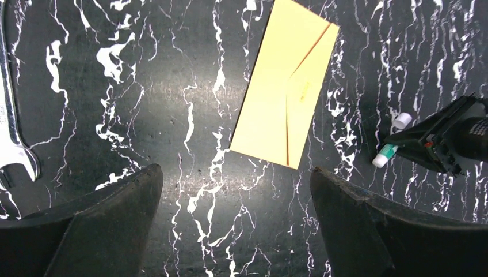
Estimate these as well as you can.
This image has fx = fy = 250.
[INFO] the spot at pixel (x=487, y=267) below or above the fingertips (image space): below
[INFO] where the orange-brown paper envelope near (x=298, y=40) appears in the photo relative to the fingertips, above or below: above
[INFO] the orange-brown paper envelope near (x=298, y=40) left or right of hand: right
